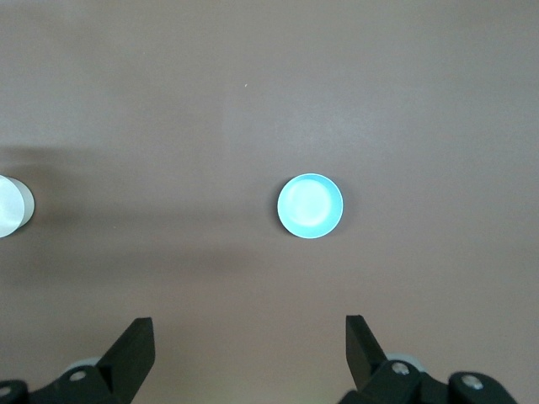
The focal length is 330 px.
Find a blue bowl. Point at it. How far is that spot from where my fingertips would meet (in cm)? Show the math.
Where the fingertips would meet: at (250, 321), depth ≈ 16.4 cm
Blue bowl: at (309, 204), depth ≈ 63.4 cm
Forward = object depth − fingertip depth = 63.4 − 16.4 = 47.0 cm
Right of the fingertips ≈ 8.4 cm
Down from the fingertips ≈ -5.8 cm
Total distance = √(forward² + right² + down²) = √(47.0² + 8.4² + (-5.8)²) = 48.1 cm
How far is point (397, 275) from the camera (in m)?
0.665
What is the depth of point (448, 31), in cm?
60.2
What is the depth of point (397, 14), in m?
0.598
